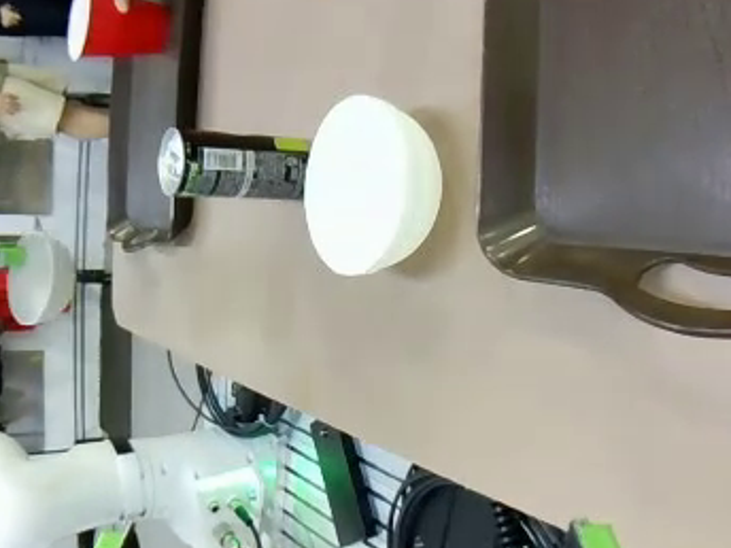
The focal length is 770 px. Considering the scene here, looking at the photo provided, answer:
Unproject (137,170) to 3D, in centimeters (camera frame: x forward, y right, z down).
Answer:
(101.3, -31.0, -14.3)

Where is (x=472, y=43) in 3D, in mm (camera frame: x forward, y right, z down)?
(453, 66, -141)

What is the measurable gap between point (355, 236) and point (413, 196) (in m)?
0.051

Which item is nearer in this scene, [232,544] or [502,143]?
[502,143]

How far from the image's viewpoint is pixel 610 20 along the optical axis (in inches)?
14.16

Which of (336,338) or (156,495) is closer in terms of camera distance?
(336,338)

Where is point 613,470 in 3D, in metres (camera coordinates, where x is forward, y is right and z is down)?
(0.362, 0.124, 0.096)

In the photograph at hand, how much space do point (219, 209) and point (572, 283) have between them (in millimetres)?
490

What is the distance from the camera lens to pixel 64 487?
84.7 cm

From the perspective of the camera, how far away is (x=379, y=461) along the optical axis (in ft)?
2.579

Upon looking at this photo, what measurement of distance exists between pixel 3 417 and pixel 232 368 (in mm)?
3647

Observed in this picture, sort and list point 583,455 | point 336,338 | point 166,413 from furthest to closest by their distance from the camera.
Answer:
point 166,413, point 336,338, point 583,455

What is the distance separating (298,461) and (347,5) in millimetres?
562

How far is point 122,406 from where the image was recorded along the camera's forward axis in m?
4.169

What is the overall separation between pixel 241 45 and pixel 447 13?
321mm

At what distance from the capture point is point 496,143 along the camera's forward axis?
0.403m

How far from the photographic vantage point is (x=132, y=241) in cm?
94.7

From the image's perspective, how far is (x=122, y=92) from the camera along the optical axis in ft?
3.544

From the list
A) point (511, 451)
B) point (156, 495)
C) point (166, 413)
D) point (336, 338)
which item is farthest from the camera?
point (166, 413)

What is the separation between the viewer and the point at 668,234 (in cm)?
33.7

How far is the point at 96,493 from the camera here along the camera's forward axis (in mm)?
877

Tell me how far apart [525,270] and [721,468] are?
0.137 m

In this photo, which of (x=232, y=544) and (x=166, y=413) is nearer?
(x=232, y=544)
